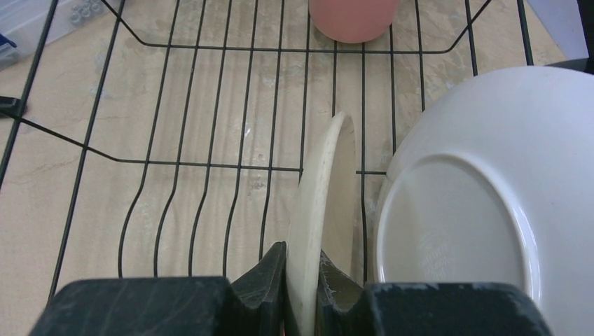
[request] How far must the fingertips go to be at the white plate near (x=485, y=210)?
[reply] 8.4 centimeters
